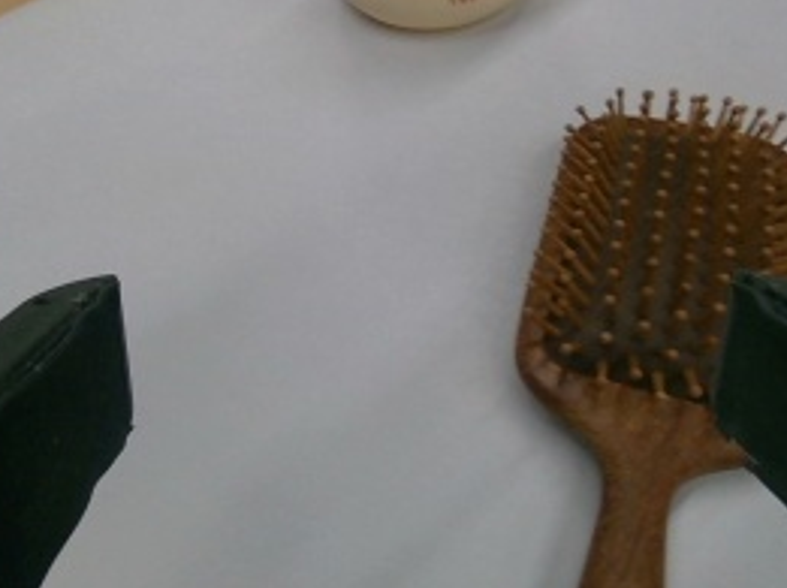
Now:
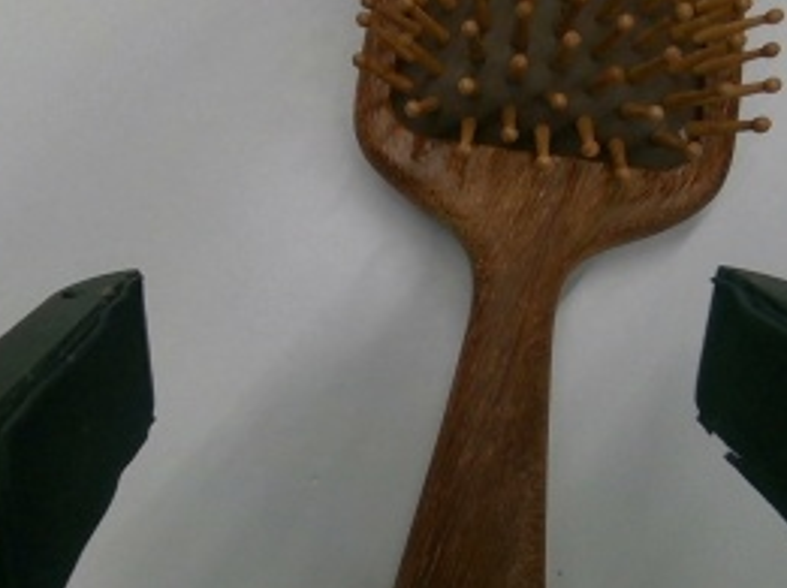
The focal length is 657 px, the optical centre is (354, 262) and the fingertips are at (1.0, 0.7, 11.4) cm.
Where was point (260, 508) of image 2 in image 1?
out of view
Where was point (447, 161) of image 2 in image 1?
[585, 390]
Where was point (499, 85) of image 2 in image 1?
[625, 341]
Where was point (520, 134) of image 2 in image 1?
[643, 374]
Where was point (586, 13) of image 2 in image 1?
[691, 299]
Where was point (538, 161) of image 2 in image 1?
[655, 396]
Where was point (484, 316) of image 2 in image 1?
[612, 510]
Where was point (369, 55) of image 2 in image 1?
[528, 307]
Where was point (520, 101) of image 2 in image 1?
[641, 353]
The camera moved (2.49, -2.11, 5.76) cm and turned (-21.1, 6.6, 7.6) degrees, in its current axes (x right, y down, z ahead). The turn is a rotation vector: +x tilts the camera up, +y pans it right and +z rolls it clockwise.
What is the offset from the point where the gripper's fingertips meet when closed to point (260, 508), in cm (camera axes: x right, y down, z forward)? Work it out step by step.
In image 1: out of view, so can't triangulate
Depth ≈ 14.0 cm
Right of the camera = (x - centre x) × depth / focal length = (260 - 354) × 14.0 / 657 = -2.0 cm
Down from the camera = (y - centre y) × depth / focal length = (508 - 262) × 14.0 / 657 = 5.2 cm
Offset = (right, down, depth) - fingertips = (-2.0, 5.2, 14.0) - (1.0, 0.7, 11.4) = (-3.0, 4.5, 2.6) cm
Between the fingers? no
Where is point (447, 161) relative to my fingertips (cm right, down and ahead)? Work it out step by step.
In image 1: (585, 390)
Lens distortion: small
With the camera's turn undone = (585, 390) rotated by (21.1, -6.6, -7.6) degrees = (502, 119)
Parallax in x = 502 - 447 = 55 px
Pixels from centre = 502 - 354 = 148 px
Depth = (focal length × move right - pixels from centre × move ahead) / parallax = (657 × 2.49 - 148 × 5.76) / 55 = (1635.93 - 852.48) / 55 = 783.45 / 55 = 14.2 cm
Right of the camera = (x - centre x) × depth / focal length = (447 - 354) × 14.2 / 657 = 2.0 cm
Down from the camera = (y - centre y) × depth / focal length = (161 - 262) × 14.2 / 657 = -2.2 cm
Offset = (right, down, depth) - fingertips = (2.0, -2.2, 14.2) - (1.0, 0.7, 11.4) = (1.0, -2.9, 2.8) cm
Between the fingers? no
